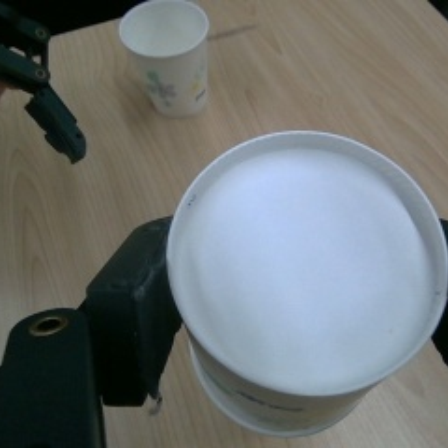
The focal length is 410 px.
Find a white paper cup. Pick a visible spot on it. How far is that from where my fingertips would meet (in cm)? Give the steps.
Where the fingertips would meet: at (296, 247), depth ≈ 11.2 cm
White paper cup: at (165, 27), depth ≈ 35.3 cm
Ahead = object depth − fingertip depth = 35.3 − 11.2 = 24.1 cm
Right of the fingertips ≈ -9.5 cm
Down from the fingertips ≈ -17.8 cm
Total distance = √(ahead² + right² + down²) = √(24.1² + (-9.5)² + (-17.8)²) = 31.4 cm
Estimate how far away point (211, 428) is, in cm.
26.4
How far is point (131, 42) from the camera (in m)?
0.335
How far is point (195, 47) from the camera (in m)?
0.320
